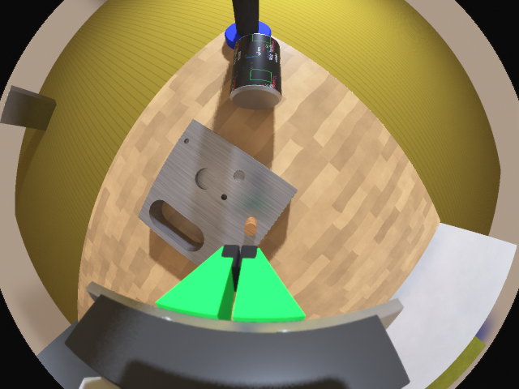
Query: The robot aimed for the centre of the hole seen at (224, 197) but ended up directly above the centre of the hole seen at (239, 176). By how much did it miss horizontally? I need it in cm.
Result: ~3.5 cm
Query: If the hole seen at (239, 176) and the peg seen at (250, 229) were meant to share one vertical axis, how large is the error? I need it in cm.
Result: ~6.4 cm
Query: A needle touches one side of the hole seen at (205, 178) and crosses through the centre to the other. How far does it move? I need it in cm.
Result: ~2.9 cm
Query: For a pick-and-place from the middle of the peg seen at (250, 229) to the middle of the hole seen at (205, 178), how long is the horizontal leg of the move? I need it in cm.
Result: ~8.6 cm
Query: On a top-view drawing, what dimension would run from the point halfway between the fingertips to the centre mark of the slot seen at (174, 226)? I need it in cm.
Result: ~11.5 cm
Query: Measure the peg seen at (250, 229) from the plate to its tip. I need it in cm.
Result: ~3.3 cm
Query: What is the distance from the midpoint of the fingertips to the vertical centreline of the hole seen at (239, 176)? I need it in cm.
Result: ~5.0 cm
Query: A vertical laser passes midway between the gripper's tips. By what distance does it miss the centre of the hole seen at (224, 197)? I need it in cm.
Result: ~4.0 cm
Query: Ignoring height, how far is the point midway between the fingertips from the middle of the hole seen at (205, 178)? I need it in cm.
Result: ~7.6 cm
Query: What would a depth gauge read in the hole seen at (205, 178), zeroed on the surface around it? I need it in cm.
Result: ~0.9 cm
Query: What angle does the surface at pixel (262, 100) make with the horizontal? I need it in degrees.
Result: ~90 deg
